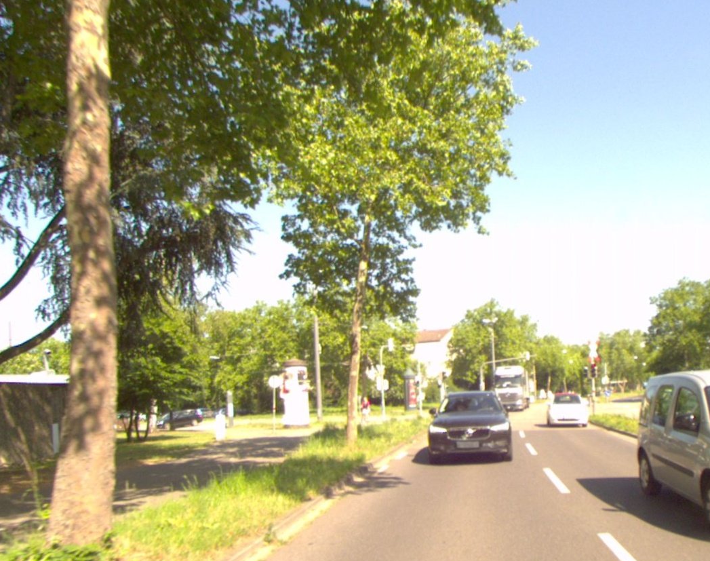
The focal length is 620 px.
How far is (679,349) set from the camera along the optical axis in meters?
70.5

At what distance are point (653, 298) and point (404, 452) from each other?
65327 mm

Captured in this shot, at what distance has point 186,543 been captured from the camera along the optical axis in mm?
6531

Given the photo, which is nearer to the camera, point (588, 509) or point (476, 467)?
point (588, 509)

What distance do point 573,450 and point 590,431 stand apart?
8025 millimetres

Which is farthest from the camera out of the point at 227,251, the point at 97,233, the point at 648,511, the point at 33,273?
the point at 227,251

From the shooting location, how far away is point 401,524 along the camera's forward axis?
761 cm

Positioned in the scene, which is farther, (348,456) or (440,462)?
(348,456)

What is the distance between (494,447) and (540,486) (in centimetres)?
343

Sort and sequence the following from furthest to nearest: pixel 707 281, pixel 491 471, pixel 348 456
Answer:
1. pixel 707 281
2. pixel 348 456
3. pixel 491 471

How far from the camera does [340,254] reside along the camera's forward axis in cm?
1692

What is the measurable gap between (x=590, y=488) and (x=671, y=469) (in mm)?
3602

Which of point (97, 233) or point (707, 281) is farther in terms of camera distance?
point (707, 281)

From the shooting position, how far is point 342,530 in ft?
24.7

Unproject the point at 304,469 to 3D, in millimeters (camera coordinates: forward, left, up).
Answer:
(12872, 963, -3966)

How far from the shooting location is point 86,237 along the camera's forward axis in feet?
18.3

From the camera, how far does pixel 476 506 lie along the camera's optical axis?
878 cm

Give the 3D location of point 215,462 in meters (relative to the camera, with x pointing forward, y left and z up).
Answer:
(17.33, 3.66, -5.06)

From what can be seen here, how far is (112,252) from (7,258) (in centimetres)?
177

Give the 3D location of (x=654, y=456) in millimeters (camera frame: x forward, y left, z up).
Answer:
(7404, -4023, -2274)

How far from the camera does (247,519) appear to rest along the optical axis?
784cm

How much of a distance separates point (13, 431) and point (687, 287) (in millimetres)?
71839

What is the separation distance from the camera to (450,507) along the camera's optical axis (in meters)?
8.90
